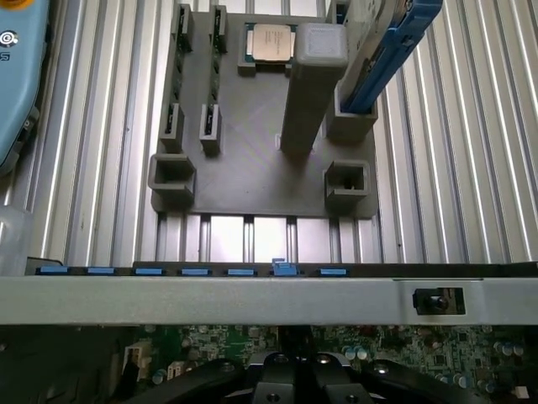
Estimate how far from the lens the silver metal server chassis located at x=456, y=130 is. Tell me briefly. I'd estimate 338 mm.
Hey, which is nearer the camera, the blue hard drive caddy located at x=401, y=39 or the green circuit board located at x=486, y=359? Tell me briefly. The blue hard drive caddy is closer.
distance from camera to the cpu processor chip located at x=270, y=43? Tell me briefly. 327 mm or so.
